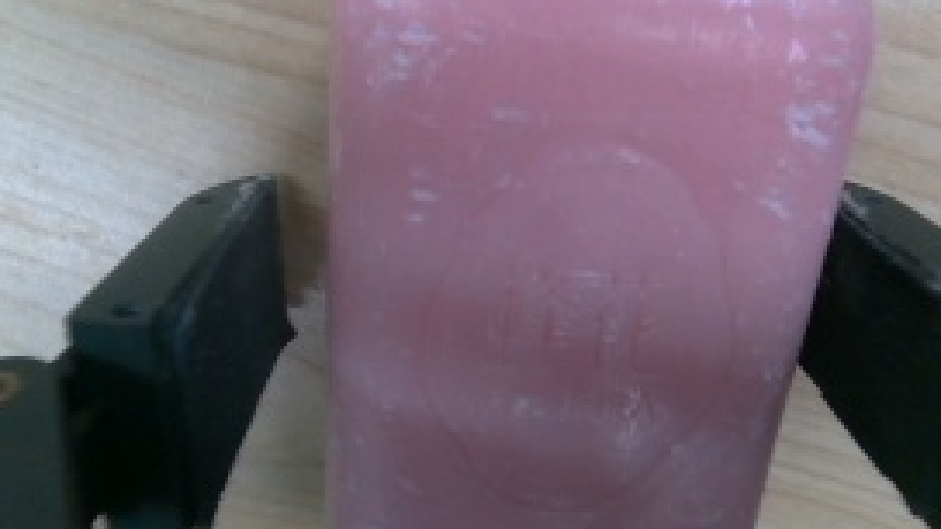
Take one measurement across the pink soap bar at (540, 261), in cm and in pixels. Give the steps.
True span: about 4.2 cm
Opposite edges: (332, 248), (815, 280)
Span in the image = sqrt((815 - 332)^2 + (280 - 248)^2) = 484 px
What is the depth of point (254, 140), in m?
0.095
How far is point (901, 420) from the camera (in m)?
0.070
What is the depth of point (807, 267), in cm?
6.5
